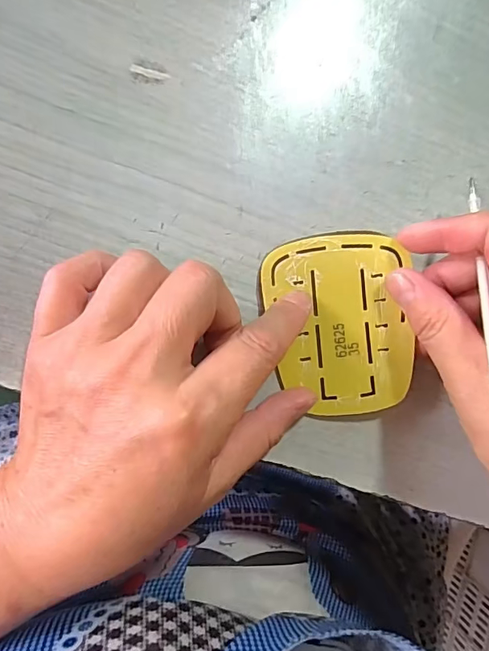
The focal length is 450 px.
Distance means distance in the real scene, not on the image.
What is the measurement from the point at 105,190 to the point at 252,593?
0.22m

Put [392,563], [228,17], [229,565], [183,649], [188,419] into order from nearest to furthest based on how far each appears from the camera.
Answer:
1. [188,419]
2. [183,649]
3. [228,17]
4. [229,565]
5. [392,563]

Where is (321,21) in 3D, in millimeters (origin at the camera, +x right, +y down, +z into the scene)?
(37, -145, 215)

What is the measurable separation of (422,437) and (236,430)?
101mm

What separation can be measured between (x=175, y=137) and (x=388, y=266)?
0.12 m

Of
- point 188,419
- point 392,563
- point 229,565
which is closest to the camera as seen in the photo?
point 188,419

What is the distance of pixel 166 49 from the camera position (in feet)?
0.66

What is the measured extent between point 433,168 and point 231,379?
0.15 meters

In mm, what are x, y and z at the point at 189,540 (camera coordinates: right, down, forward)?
(-33, 130, 273)

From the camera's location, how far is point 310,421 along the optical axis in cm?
21.7

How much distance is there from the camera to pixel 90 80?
0.20 metres

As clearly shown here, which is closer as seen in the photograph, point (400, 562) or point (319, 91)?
point (319, 91)

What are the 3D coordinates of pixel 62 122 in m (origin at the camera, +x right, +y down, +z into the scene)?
(-0.079, -0.088, 0.196)

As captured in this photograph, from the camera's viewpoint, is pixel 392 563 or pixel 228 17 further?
pixel 392 563

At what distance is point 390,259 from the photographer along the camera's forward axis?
214 millimetres

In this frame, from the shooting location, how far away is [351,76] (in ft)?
0.71

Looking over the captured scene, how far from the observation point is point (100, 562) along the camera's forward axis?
16.4cm

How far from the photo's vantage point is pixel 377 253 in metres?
0.21

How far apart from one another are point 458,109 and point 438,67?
2.3 cm

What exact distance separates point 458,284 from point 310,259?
0.218ft

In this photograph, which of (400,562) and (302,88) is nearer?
(302,88)

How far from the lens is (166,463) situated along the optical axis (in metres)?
0.15

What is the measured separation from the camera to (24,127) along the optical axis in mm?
194
